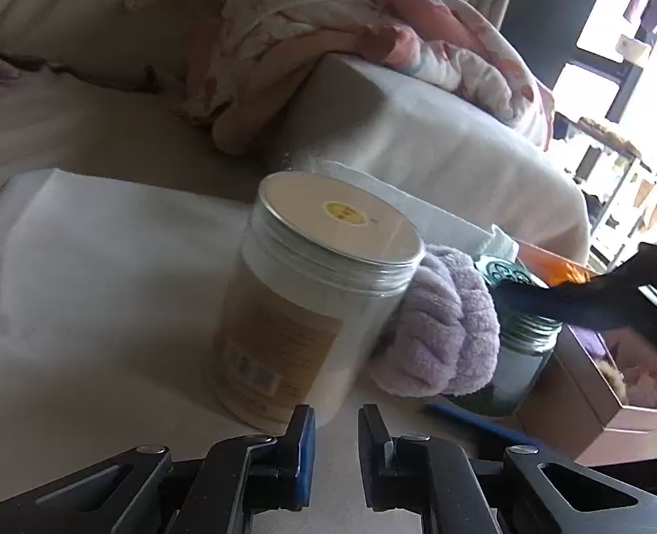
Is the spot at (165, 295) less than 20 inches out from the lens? Yes.
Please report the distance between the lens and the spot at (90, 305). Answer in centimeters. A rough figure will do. About 24 centimeters from the camera.
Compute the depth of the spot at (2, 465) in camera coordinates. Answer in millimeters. I'd estimate 149 millimeters.
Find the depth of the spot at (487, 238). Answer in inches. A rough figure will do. About 12 inches from the camera.
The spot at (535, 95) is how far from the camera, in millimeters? It's roughly 571 millimeters from the lens.
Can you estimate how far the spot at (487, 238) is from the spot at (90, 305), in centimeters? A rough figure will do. Roughly 24 centimeters in a straight line.
